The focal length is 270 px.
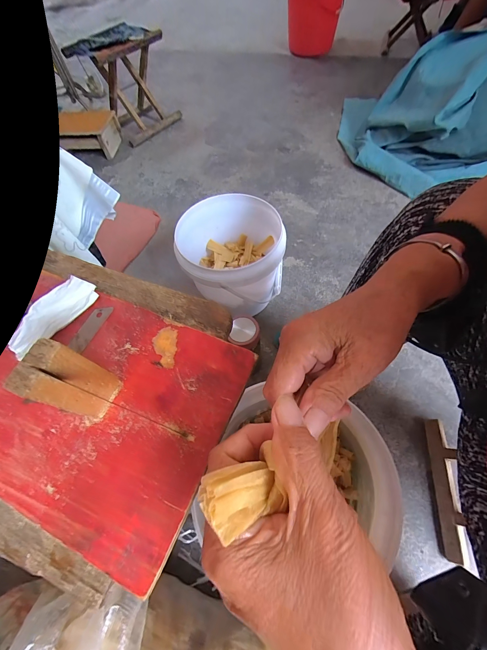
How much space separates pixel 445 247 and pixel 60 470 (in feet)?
1.05

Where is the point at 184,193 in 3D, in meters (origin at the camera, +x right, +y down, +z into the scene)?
(-0.225, -0.503, 1.035)

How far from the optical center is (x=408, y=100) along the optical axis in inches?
36.11

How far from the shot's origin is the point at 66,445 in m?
0.20

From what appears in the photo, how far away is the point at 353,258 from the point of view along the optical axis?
83.3 centimetres

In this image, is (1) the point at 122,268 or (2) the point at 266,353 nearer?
(2) the point at 266,353

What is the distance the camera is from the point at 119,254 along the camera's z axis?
92.2 cm

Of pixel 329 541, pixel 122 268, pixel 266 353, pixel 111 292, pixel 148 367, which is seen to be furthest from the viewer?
pixel 122 268

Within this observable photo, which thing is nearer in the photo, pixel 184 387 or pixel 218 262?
pixel 184 387

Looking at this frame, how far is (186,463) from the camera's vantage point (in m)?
0.19

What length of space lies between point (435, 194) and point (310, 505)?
34.2 cm

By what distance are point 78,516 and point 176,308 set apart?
0.566 ft

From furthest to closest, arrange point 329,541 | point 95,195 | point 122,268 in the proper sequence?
point 122,268
point 95,195
point 329,541

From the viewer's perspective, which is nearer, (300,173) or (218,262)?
(218,262)

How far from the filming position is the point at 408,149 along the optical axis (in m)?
0.98

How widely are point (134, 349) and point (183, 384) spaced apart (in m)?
0.06

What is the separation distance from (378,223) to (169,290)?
0.90m

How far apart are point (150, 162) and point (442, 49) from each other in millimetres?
1077

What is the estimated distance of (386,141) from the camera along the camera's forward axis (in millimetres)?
990

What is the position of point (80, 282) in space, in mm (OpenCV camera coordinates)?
(-151, -39, 252)

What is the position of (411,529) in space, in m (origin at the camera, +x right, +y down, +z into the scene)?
(0.319, 0.387, 0.513)

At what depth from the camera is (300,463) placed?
0.12 m

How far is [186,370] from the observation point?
0.22m
